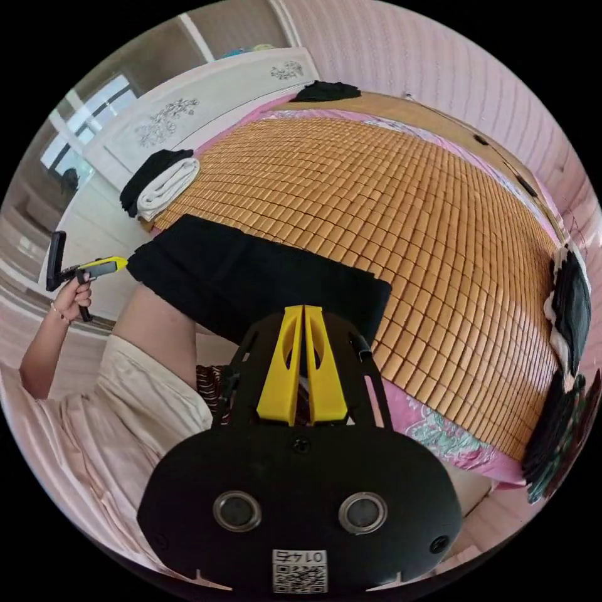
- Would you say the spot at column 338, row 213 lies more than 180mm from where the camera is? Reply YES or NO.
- YES
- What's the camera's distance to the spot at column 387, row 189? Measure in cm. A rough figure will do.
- 39cm
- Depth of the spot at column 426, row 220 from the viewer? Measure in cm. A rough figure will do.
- 34cm
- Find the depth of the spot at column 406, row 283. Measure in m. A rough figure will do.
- 0.32m
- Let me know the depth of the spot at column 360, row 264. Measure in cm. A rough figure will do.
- 34cm
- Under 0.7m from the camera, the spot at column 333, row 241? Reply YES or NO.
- YES
